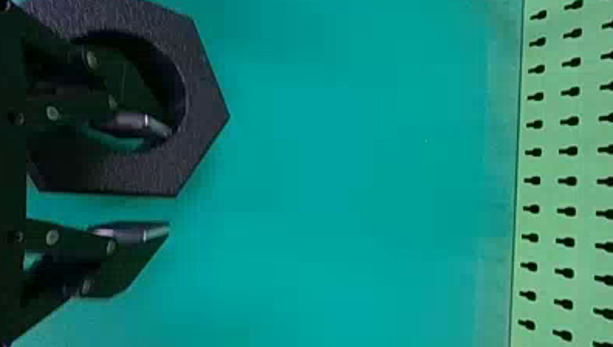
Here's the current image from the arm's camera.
Prompt: Estimate the distance between the camera and the spot at column 556, row 76. Round it.
Response: Around 58 cm

Prompt: Estimate depth: the spot at column 598, row 288. Round it.
Response: Around 51 cm

Prompt: Is the spot at column 482, row 65 less than 100 cm from the camera? Return a boolean.
Response: True

Prompt: Need depth of the spot at column 598, row 209 from the camera. Round it.
Response: Around 52 cm

Prompt: Distance of the spot at column 592, row 216 from the lens? Round it.
Response: Around 52 cm

Prompt: Depth to the spot at column 534, row 267, please. Round it.
Response: Around 59 cm

